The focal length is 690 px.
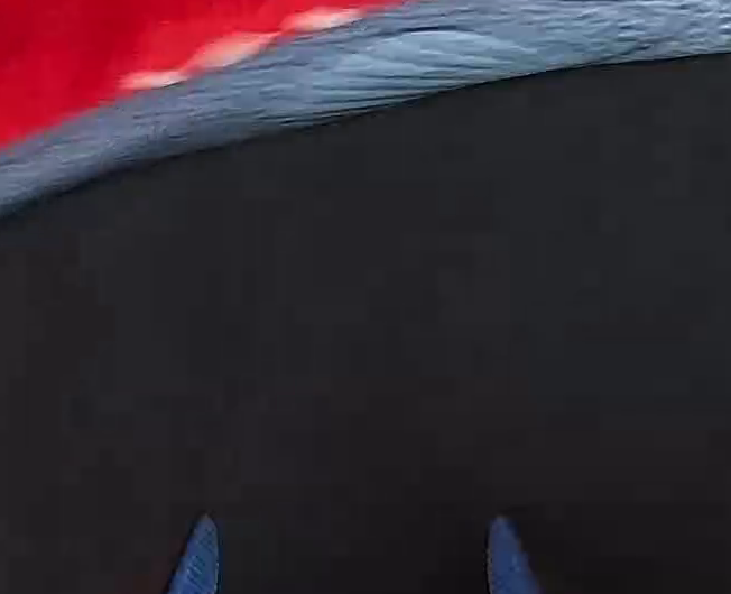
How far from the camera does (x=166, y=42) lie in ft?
0.768

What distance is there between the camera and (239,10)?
0.220 metres

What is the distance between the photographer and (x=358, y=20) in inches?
7.68

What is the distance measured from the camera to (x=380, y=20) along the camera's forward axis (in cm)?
19.1

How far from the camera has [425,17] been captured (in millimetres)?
184
